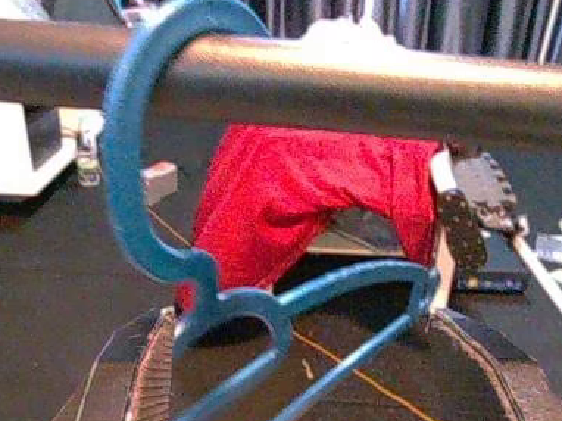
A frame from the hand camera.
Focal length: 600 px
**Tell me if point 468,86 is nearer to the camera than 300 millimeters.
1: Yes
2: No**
1

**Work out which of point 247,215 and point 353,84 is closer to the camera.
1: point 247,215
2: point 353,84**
2

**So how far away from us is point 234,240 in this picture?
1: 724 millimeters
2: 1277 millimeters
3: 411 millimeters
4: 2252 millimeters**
2

